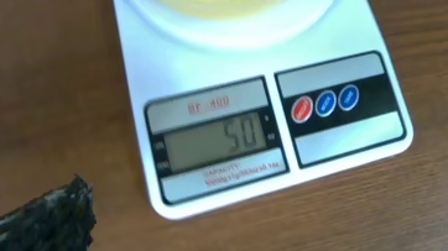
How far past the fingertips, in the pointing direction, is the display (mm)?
It's 110 millimetres.
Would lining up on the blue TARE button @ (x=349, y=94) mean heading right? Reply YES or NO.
YES.
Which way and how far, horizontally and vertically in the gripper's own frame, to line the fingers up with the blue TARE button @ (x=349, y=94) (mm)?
Move 39 millimetres to the right and 46 millimetres down.
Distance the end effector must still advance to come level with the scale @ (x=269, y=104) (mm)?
125 millimetres or so.
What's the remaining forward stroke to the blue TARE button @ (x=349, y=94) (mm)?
Looks like 136 millimetres.
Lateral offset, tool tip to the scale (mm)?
8 millimetres to the left, roughly.
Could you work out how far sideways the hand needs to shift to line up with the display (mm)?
30 millimetres to the left or so.
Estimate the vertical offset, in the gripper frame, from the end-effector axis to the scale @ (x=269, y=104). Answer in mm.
The gripper's vertical error to the scale @ (x=269, y=104), expressed in its own frame, is 46 millimetres down.
